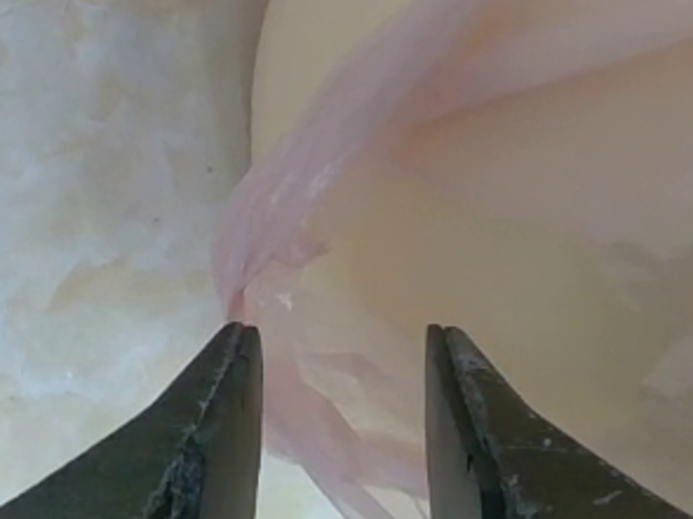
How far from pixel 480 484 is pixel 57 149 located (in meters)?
0.165

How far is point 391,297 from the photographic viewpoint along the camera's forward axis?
0.176 meters

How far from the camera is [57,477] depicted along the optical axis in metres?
0.090

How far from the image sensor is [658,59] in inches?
5.72

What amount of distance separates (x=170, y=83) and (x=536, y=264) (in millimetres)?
118

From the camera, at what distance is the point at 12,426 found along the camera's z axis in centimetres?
24.0

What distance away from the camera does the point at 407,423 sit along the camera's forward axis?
177mm

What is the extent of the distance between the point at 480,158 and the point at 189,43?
0.345ft

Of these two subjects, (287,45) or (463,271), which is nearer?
(463,271)

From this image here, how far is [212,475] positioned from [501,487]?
0.026m

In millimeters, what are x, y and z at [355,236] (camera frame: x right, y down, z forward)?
(2, -4, 178)

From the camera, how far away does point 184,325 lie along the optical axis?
259mm

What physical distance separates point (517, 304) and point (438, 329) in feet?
0.081

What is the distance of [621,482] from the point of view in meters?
0.091

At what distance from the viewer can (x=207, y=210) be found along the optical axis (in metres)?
0.255

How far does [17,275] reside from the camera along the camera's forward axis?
232mm

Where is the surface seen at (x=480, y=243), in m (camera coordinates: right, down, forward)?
(0.022, -0.003, 0.164)

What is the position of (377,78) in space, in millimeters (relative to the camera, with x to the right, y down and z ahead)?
(5, -30, 166)

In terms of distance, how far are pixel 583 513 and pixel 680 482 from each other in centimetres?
7.3
